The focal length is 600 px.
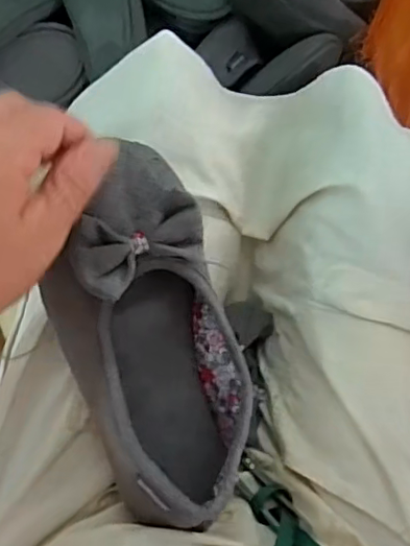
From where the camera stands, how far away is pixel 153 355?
0.386 metres

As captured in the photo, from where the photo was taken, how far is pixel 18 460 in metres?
0.396

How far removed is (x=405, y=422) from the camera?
40.1 cm

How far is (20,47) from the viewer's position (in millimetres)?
749

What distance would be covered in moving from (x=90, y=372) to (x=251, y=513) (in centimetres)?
14.0

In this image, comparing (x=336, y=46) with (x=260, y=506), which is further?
(x=336, y=46)

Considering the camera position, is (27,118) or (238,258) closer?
(27,118)

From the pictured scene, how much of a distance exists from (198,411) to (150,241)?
0.397 ft

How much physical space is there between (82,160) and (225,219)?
14.7cm

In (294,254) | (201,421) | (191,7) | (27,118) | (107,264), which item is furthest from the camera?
(191,7)

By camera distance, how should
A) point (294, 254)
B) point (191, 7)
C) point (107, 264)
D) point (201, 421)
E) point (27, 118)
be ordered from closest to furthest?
1. point (27, 118)
2. point (107, 264)
3. point (201, 421)
4. point (294, 254)
5. point (191, 7)

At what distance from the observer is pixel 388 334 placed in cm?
40.1

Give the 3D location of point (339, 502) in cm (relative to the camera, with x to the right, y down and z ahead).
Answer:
(8.8, 14.8, 39.6)

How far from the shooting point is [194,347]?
391mm

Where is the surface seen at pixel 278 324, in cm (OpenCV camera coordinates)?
(5.4, 3.8, 44.6)

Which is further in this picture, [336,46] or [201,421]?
[336,46]

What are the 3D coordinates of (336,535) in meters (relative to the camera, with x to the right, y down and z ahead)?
(0.085, 0.168, 0.394)

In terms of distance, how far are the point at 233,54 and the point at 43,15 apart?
0.775 ft

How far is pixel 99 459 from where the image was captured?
39.4 centimetres

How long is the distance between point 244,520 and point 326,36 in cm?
56.5

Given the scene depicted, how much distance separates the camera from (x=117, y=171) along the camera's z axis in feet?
1.145

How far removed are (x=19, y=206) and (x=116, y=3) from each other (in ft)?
1.617

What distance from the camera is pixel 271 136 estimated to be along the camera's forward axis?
487 millimetres
